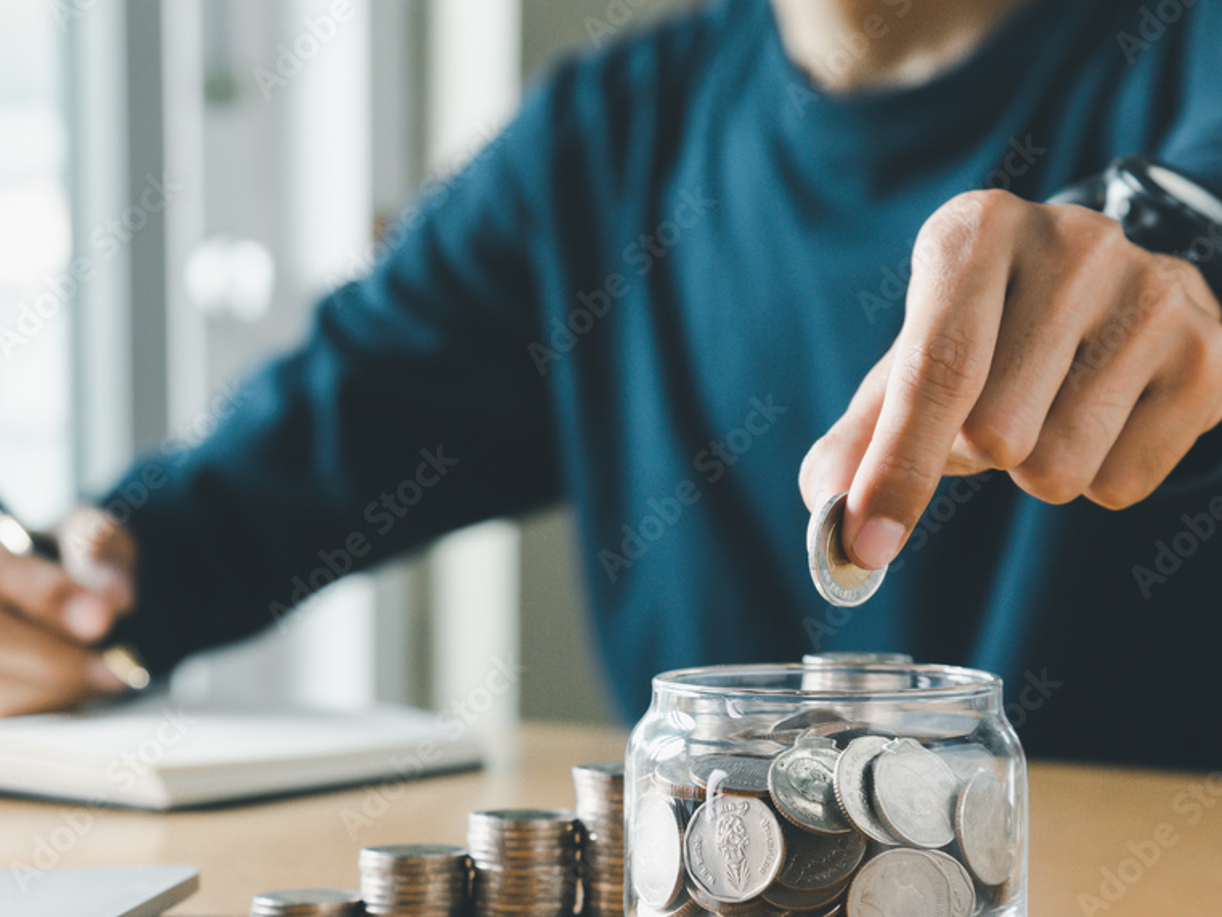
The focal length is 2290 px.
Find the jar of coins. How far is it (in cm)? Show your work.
Location: (827, 827)
Edge pixels: (625, 821), (1026, 834)
Size in pixels = √((1026 − 625)² + (834 − 821)²) = 401 px
Physical size ≈ 8.8 cm
Depth = focal length × physical size ÷ size in pixels = 2290 × 8.8 ÷ 401 = 50.3 cm
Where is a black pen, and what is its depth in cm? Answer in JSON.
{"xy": [21, 542], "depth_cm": 88.5}
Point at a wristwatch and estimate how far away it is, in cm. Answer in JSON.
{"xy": [1209, 249], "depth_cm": 61.0}
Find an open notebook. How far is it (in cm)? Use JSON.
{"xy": [177, 753], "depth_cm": 74.5}
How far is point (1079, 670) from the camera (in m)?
0.91
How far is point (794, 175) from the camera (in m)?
0.98
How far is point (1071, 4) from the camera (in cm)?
90.6
